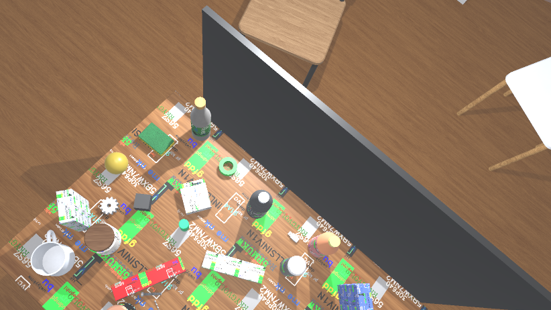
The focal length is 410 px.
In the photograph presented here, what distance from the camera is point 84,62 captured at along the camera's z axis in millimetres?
2225

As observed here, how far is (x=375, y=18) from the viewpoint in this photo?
8.632 feet

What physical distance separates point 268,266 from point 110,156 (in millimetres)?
570

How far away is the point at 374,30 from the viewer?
2601 mm

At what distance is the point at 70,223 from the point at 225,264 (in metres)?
0.428

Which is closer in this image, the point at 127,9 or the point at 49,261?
the point at 49,261

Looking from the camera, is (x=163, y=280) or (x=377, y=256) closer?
(x=163, y=280)

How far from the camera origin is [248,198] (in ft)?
4.202

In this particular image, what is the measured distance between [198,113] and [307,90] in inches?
12.25

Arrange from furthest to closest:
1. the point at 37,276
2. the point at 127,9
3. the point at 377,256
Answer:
the point at 127,9
the point at 377,256
the point at 37,276

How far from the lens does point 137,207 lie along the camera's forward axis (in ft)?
3.865

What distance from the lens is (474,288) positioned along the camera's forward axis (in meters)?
1.279

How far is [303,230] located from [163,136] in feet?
1.729

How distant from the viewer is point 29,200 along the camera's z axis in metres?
1.968

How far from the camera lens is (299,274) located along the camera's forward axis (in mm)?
1105

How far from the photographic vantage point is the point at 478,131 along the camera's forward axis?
98.42 inches

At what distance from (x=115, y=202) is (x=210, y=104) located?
619 mm

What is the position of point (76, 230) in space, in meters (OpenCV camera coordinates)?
(-0.562, 0.213, 1.146)

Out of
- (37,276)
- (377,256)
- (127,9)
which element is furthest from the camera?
(127,9)

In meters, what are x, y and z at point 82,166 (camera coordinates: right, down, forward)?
(-0.973, 0.060, 2.057)

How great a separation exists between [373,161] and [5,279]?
175.6 centimetres

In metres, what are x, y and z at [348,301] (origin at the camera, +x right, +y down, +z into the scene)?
(0.206, 0.415, 1.152)

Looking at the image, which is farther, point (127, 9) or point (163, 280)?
point (127, 9)
